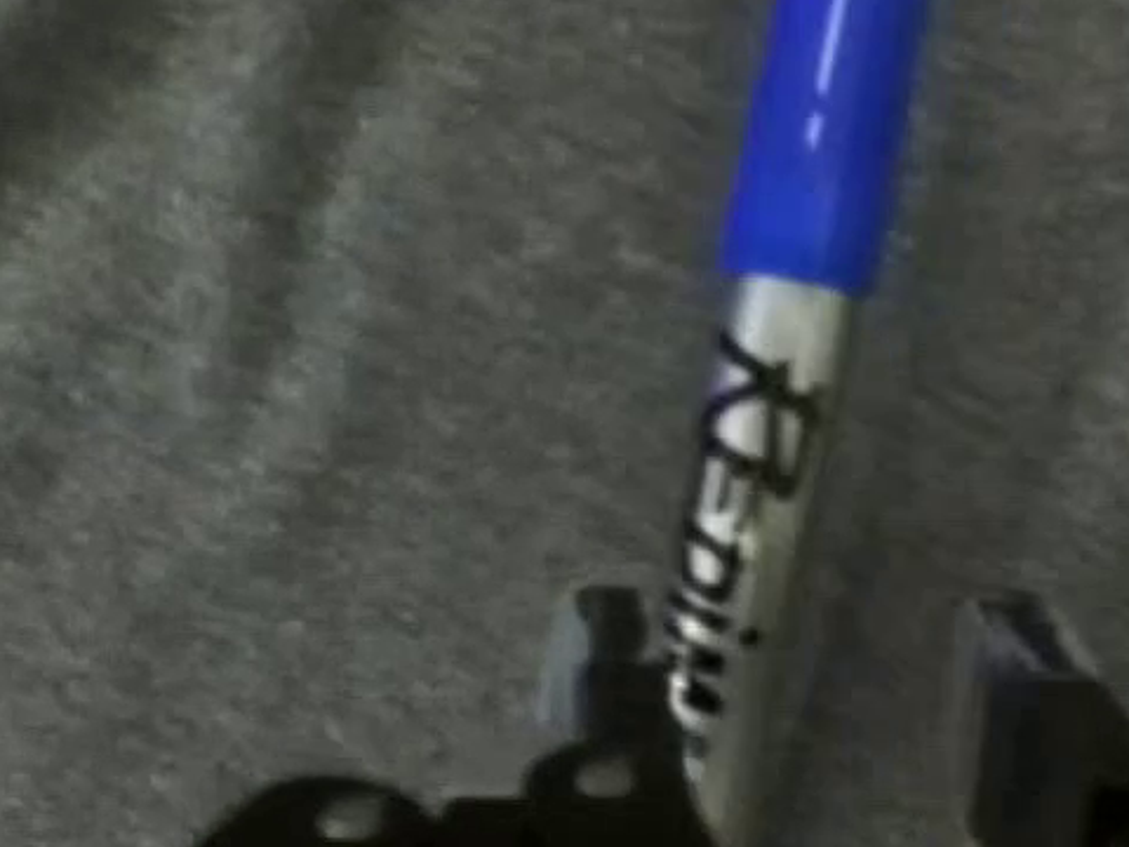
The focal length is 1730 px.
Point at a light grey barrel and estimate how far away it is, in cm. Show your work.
Location: (767, 457)
Edge pixels: (675, 558), (798, 578)
Apparent size = √((798 - 675)² + (578 - 558)²) = 125 px
Real size ≈ 1.4 cm
Depth = focal length · real size / apparent size = 1730 · 1.4 / 125 = 19.4 cm
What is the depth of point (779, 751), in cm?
21.4
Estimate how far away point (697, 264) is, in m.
0.216
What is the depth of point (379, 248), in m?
0.224
